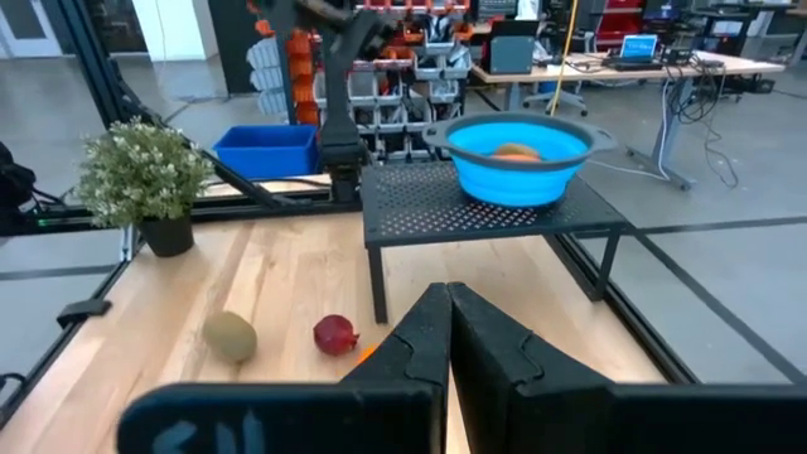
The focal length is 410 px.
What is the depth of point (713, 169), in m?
2.996
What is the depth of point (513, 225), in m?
0.492
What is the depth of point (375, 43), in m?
0.459
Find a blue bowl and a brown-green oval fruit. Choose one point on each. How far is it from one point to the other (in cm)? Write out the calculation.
Blue bowl: pixel (508, 183), depth ≈ 48.3 cm
Brown-green oval fruit: pixel (228, 332), depth ≈ 47.5 cm
Gap across the image ≈ 37.3 cm
Depth gap = 48.3 − 47.5 = 0.8 cm
Total distance = √(gap across the image² + depth gap²) = √(37.3² + 0.8²) = 37.3 cm
